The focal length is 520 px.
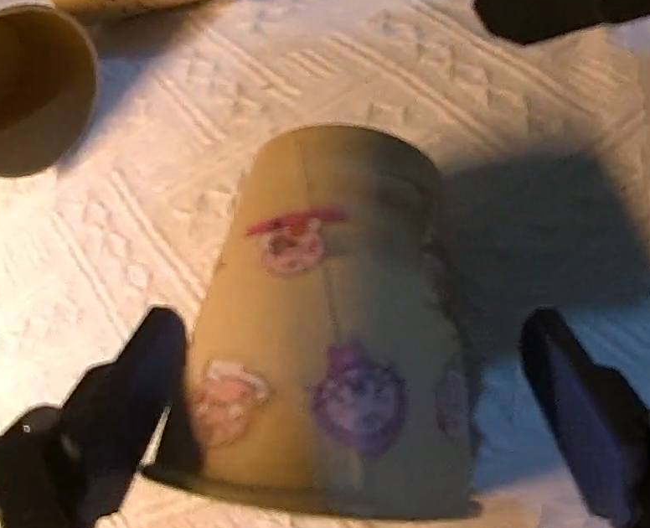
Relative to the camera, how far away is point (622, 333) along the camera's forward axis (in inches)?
5.15

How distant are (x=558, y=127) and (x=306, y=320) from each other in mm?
118

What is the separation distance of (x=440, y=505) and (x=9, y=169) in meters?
0.204

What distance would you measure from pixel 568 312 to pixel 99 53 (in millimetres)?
237

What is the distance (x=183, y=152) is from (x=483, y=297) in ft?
0.402

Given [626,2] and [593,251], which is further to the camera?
[593,251]

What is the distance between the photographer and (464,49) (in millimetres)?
174

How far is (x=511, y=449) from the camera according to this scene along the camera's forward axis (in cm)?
13.0

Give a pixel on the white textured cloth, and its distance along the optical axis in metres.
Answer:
(436, 60), 0.176 metres

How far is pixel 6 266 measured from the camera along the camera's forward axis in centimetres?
19.6

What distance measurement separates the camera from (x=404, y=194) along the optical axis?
0.359ft

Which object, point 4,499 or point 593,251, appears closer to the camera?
point 4,499

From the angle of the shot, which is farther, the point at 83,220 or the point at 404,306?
the point at 83,220

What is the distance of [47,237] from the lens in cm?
19.4

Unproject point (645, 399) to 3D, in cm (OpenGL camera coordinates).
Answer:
(8.9, -4.2, -12.3)

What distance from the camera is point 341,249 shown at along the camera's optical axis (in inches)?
3.82

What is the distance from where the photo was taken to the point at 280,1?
20.5cm

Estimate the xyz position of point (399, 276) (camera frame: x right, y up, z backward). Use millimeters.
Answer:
(14, -2, -98)

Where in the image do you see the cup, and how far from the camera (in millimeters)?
(344, 312), 91 millimeters
